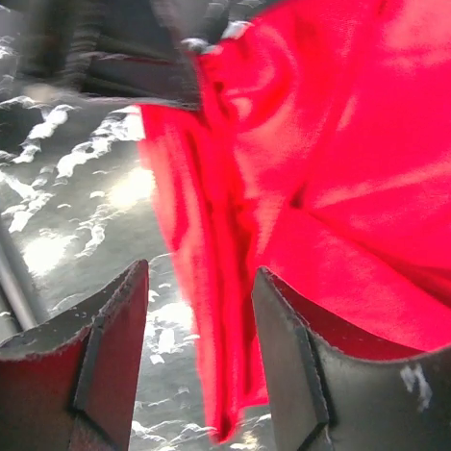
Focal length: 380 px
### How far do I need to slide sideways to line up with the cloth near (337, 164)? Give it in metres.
0.076 m right.

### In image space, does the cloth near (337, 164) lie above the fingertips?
Yes.

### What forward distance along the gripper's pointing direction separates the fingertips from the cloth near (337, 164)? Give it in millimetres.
75 mm.

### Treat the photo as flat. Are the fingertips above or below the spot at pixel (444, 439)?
Above.

